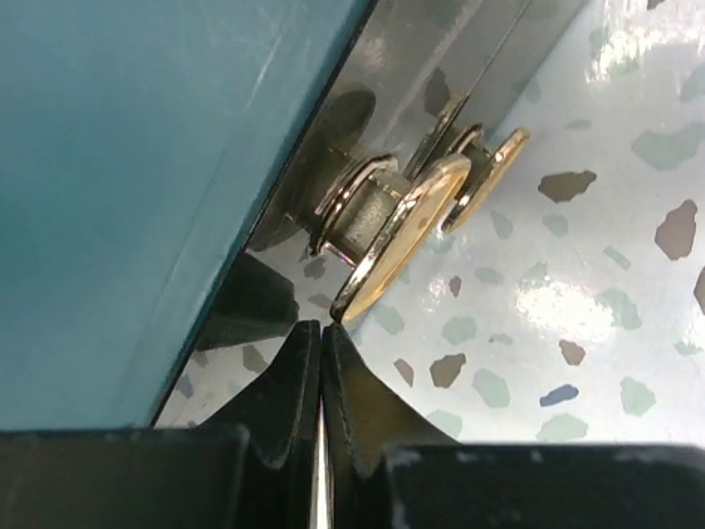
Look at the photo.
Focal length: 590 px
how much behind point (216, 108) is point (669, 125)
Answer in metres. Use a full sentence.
Compared with point (216, 108), point (669, 125) is farther from the lens by 0.106 m.
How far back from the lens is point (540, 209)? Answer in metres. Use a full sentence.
In camera coordinates, point (540, 209) has a depth of 0.223 m.
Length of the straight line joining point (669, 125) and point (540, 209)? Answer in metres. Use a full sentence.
The distance from point (669, 125) to point (540, 209) is 0.050 m.
